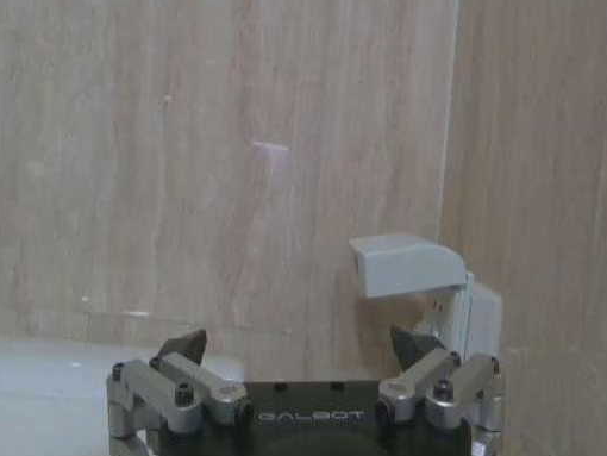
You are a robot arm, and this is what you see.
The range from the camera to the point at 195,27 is 19.9 inches.
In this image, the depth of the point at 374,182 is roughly 20.9 inches.
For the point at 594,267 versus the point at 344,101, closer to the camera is the point at 594,267.
